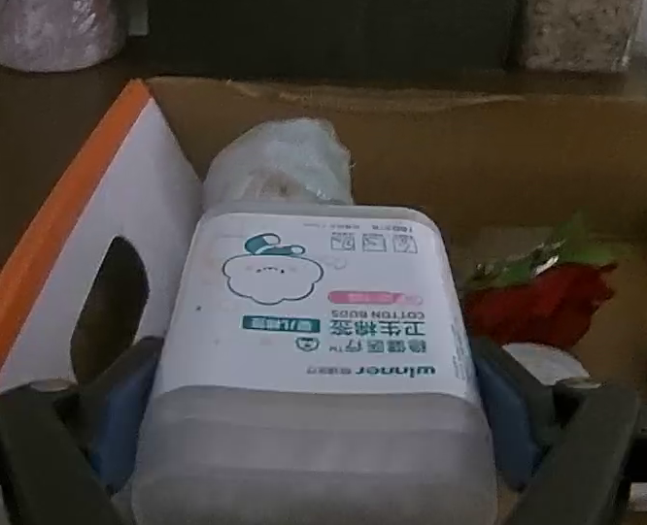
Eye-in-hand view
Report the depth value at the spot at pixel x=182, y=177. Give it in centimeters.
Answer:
29.6 cm
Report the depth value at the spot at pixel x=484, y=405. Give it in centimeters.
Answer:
12.5 cm
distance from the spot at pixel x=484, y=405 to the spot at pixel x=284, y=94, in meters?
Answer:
0.196 m
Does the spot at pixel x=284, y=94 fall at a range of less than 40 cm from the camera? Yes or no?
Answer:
Yes
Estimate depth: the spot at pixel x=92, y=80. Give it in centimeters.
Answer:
48.3 cm
